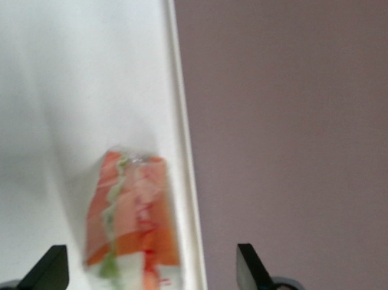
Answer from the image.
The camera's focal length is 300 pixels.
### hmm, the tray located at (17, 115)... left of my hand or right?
left

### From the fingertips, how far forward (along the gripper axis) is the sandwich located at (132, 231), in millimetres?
approx. 30 mm

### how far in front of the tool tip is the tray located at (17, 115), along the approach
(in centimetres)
approx. 7.0 cm

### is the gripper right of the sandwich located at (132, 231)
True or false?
true

